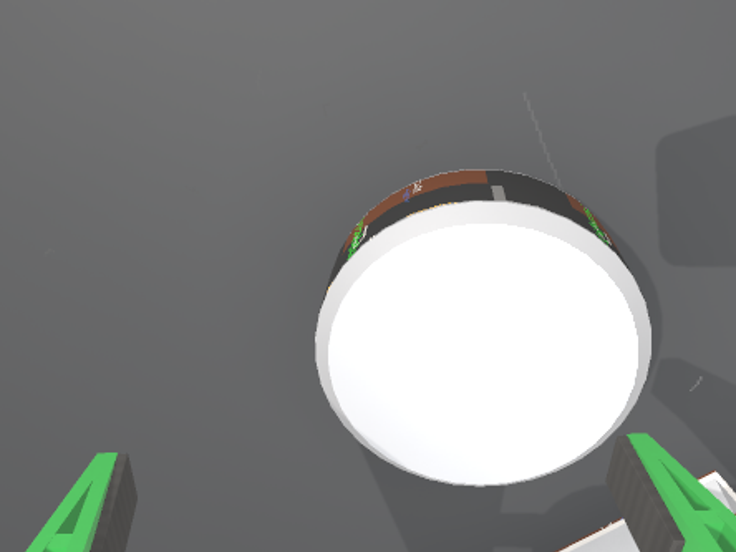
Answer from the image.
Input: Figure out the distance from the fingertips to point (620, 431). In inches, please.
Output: about 5.1 inches
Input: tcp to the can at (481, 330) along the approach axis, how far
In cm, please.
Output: about 5.3 centimeters
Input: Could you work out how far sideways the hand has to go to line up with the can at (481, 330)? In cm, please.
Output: right 3.2 centimeters
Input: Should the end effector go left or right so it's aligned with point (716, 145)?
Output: right
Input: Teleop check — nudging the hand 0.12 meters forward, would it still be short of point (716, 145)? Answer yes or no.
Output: no
